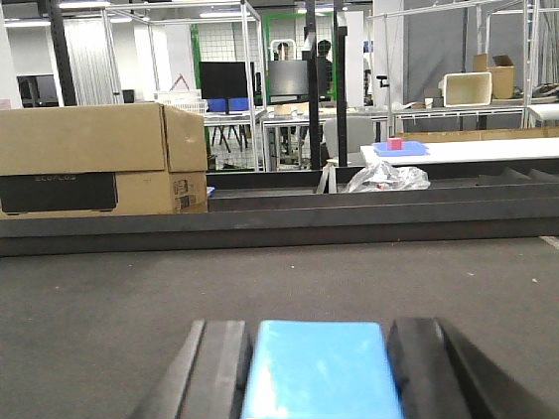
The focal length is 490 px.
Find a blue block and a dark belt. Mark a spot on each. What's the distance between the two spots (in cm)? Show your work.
Blue block: at (320, 383), depth ≈ 8.7 cm
Dark belt: at (119, 289), depth ≈ 83.6 cm
Offset across the image ≈ 34.4 cm
Depth offset = 83.6 - 8.7 = 74.9 cm
Total distance = sqrt(offset across the image^2 + depth offset^2) = sqrt(34.4^2 + 74.9^2) = 82.4 cm
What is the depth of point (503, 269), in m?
0.833
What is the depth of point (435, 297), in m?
0.746
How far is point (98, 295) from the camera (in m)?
0.817
